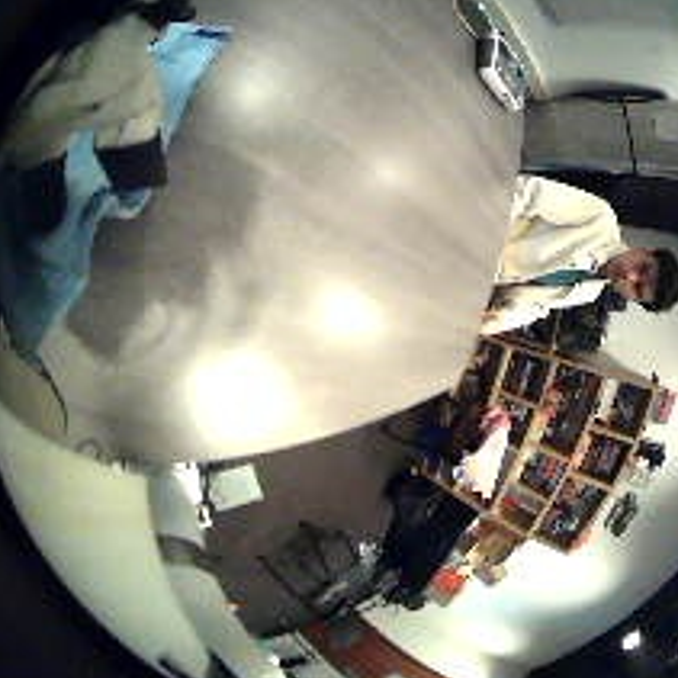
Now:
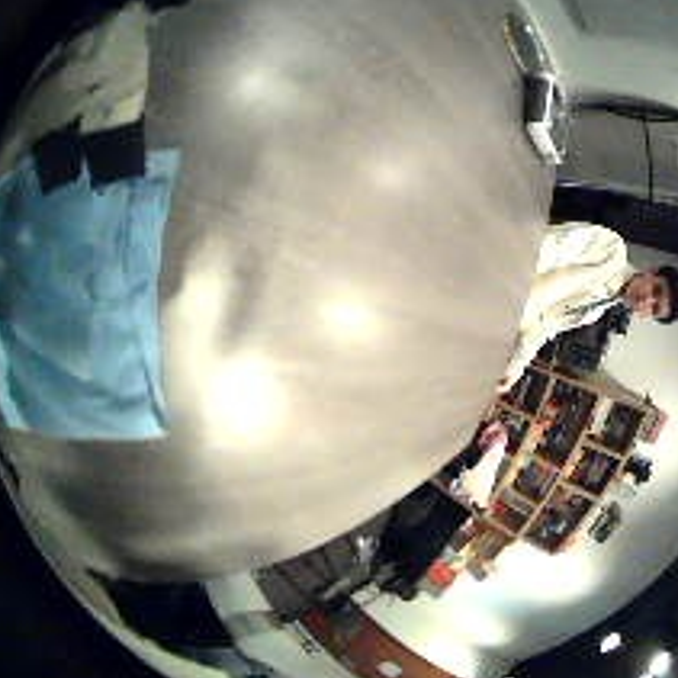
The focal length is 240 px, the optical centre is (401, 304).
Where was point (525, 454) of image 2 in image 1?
[531, 445]
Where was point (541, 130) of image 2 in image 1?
[492, 74]
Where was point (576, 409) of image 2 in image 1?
[581, 395]
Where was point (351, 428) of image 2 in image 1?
[308, 260]
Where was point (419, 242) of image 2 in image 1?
[374, 114]
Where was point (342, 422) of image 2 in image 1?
[298, 245]
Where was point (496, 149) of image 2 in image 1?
[446, 79]
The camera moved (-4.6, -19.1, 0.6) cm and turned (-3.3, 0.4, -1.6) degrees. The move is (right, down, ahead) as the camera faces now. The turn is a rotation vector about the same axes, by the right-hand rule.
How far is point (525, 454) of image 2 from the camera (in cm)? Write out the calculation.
In image 1: (531, 445)
Lens distortion: too large to triangulate
Estimated depth ≈ 158.1 cm
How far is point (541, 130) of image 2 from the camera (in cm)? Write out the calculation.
In image 1: (492, 74)
Lens distortion: too large to triangulate
Estimated depth ≈ 32.3 cm
